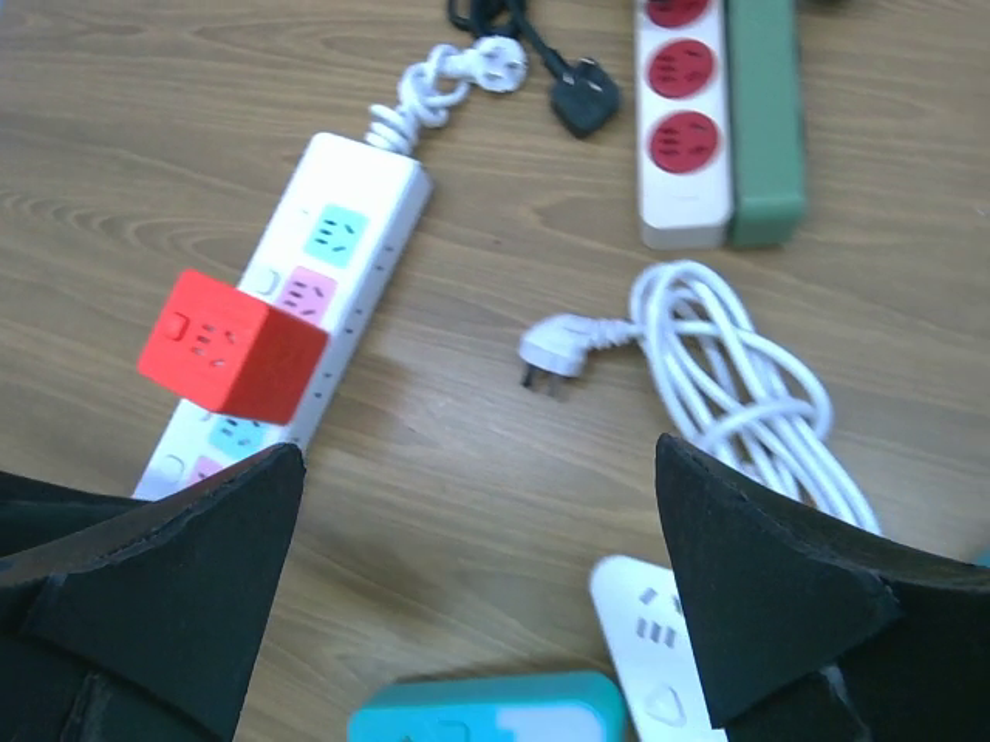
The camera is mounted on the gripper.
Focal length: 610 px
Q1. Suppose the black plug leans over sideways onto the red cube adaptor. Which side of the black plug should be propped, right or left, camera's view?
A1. left

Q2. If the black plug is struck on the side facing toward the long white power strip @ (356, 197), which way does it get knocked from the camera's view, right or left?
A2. right

